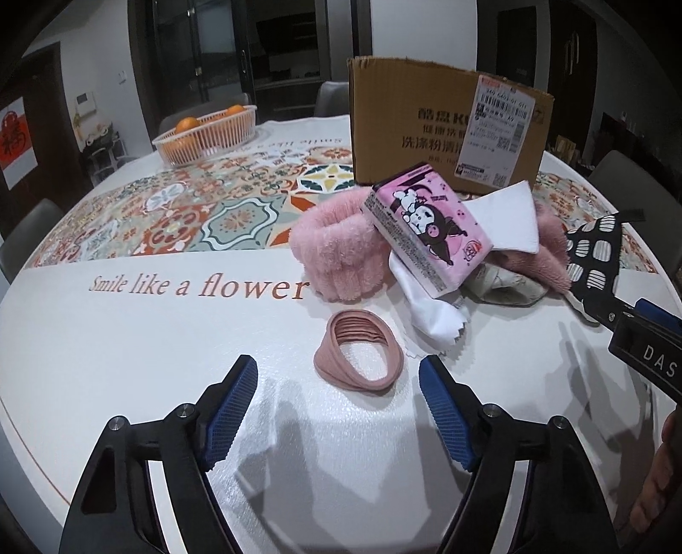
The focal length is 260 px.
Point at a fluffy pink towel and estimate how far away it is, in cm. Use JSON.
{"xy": [342, 251], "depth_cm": 14.2}
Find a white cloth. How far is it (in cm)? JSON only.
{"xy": [441, 320], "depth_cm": 12.8}
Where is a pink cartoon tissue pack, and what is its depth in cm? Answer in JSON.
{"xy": [413, 208], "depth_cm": 12.8}
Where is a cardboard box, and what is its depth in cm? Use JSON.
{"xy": [413, 112], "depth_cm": 20.8}
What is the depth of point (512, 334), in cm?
14.6
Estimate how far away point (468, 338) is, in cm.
14.8
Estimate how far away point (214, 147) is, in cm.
42.8
